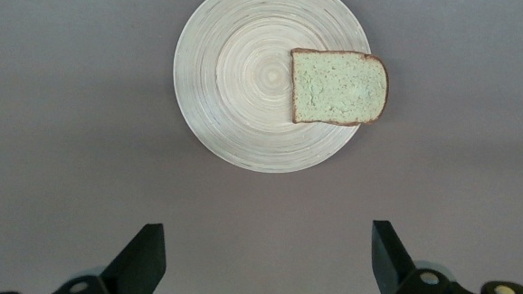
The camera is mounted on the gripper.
Tell me the width of the bread near (340, 87) in the real world. Give it in inches. A rough figure will do.

Something like 5 in.

Please tell me the depth of the plate near (232, 64) as seen from the camera. Give it in inches. A rough figure will do.

Looks like 22 in.

What is the distance between the bread near (340, 87) and the plate near (232, 64), measured point to point in inches? A rough figure will do.

That's roughly 7 in.

